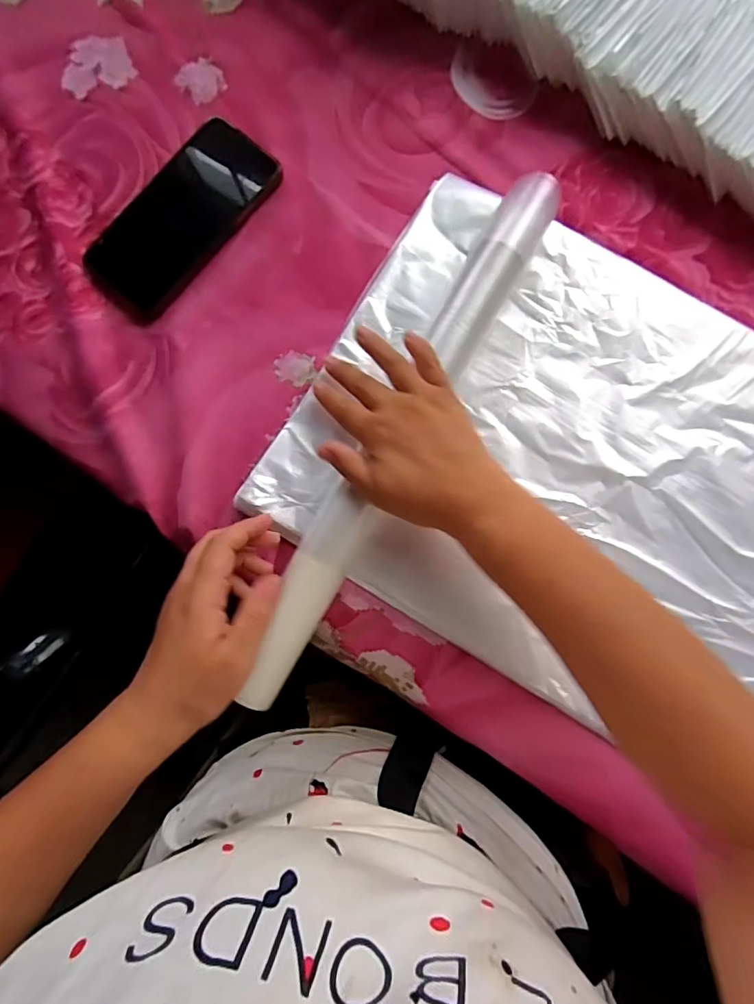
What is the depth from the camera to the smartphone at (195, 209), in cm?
38.5
